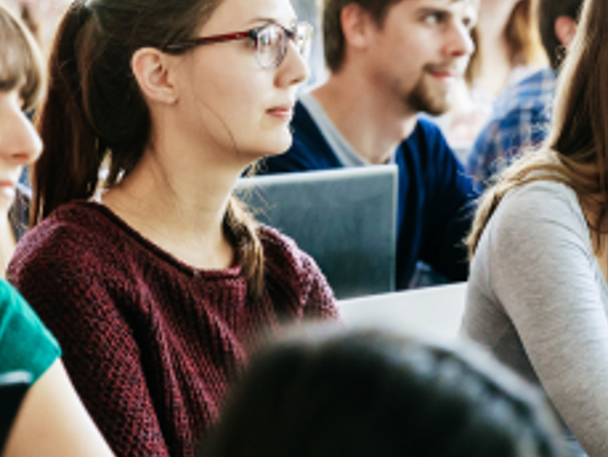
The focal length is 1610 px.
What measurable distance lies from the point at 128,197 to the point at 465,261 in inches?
44.1

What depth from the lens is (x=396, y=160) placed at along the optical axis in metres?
3.29

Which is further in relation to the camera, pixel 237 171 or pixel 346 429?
pixel 237 171

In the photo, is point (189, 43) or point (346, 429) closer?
point (346, 429)

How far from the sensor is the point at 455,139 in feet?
13.8

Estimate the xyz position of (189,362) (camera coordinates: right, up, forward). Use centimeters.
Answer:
(-14, -16, 196)

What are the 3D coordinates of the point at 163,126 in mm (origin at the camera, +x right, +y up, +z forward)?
(-188, 136, 2136)

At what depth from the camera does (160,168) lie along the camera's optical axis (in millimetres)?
2123

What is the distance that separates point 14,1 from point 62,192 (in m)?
2.67

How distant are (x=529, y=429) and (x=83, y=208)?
125 centimetres

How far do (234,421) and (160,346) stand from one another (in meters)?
1.14

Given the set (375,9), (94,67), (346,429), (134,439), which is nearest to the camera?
(346,429)

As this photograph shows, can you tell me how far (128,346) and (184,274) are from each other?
0.52 feet

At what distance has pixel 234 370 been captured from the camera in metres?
2.00

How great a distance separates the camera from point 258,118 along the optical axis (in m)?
2.15

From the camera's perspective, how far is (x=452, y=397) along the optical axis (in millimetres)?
809

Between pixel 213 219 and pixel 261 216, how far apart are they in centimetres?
17

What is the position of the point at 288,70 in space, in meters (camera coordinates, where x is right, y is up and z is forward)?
(-0.02, 0.21, 2.18)

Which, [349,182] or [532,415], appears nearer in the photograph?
[532,415]

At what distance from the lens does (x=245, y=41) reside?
2.15m

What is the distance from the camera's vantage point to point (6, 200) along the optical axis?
5.24ft

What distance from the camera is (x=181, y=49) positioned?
2.13 meters

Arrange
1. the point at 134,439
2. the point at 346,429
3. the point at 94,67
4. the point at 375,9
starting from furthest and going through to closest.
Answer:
the point at 375,9 > the point at 94,67 > the point at 134,439 > the point at 346,429
